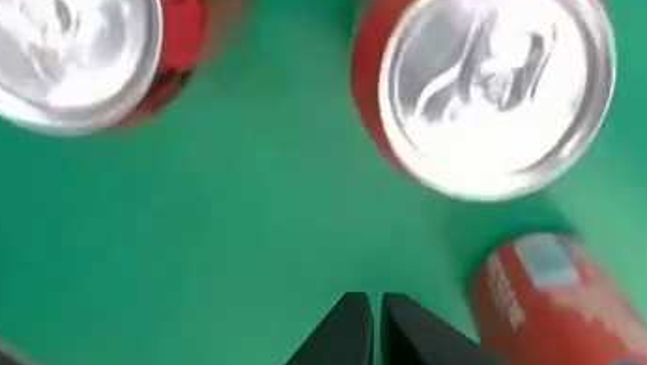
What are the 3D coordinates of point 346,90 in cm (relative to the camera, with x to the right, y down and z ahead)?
(1.0, -3.9, 26.6)

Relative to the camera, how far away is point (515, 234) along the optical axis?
0.284 metres

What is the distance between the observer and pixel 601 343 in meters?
0.203

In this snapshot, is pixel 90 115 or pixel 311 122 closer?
pixel 90 115

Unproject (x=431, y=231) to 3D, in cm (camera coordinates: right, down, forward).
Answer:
(5.1, 2.3, 28.7)

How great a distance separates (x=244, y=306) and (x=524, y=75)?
208 millimetres

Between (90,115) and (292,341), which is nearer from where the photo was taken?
(90,115)

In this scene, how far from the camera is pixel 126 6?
140 millimetres

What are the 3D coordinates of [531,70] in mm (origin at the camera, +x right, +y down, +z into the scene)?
(48, -25, 140)

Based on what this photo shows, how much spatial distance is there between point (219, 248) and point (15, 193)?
10.1cm

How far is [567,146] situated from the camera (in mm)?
146

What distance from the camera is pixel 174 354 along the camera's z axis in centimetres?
32.3

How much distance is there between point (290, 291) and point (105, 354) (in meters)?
0.111

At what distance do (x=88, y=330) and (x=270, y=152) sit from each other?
143 mm

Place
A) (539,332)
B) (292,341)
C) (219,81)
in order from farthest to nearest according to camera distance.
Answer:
(292,341) > (219,81) > (539,332)

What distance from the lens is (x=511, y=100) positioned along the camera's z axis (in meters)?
0.143

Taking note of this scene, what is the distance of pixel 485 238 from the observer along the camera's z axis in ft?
0.937

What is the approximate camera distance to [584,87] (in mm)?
141

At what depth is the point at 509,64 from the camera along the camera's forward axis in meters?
0.140

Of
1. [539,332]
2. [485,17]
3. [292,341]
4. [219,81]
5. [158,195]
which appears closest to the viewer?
[485,17]

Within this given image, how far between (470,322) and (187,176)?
0.156m

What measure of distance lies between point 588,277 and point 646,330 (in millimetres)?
32

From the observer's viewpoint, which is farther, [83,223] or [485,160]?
[83,223]
